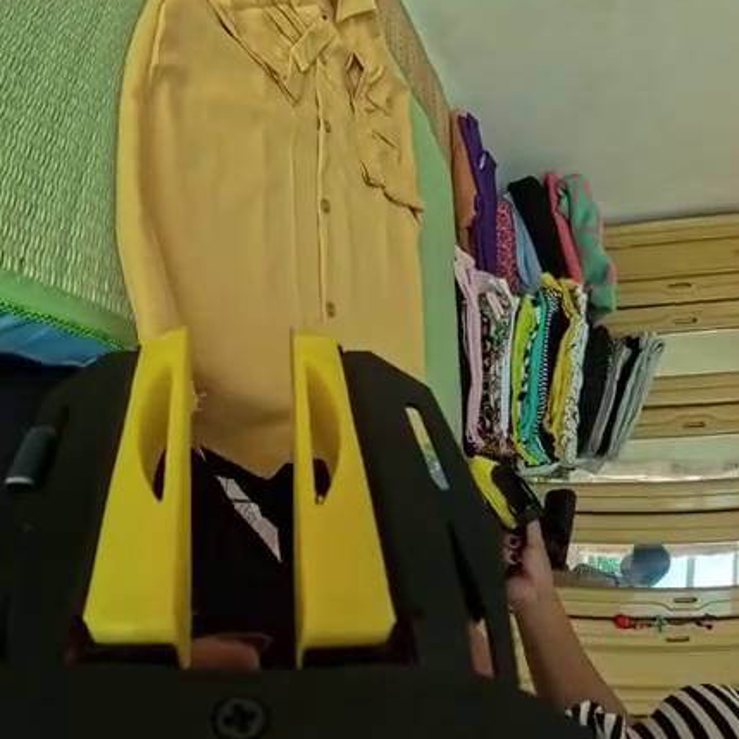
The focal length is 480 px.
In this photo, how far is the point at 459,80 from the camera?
1386 mm

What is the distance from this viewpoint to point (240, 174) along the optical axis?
40.9 centimetres

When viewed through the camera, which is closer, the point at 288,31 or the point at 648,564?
the point at 288,31

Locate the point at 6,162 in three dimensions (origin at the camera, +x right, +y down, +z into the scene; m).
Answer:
(-0.194, -0.116, 0.198)

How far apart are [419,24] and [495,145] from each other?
0.605m

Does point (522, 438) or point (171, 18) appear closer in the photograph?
point (171, 18)

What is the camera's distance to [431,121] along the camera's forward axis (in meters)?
1.225

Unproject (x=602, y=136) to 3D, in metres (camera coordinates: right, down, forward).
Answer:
(0.913, -0.834, 1.618)

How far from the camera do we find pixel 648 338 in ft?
5.438

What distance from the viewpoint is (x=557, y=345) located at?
1.208 meters

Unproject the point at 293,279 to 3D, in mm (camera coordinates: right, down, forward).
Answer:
(-76, -92, 484)

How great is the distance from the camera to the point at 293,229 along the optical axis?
49.1 cm

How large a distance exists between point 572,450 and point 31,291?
127.4 cm

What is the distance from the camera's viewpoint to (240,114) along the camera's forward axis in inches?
16.22

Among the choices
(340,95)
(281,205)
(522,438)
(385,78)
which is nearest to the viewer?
(281,205)

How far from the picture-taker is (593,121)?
1.543 meters

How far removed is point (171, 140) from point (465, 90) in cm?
140.3

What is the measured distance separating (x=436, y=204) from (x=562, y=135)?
87.6 cm

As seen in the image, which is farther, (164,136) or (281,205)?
(281,205)

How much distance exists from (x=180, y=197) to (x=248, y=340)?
0.443 ft

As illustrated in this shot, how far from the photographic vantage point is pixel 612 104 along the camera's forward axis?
1.453m

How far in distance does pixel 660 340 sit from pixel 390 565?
191.5 cm

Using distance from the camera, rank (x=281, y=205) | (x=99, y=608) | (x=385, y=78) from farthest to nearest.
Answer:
1. (x=385, y=78)
2. (x=281, y=205)
3. (x=99, y=608)
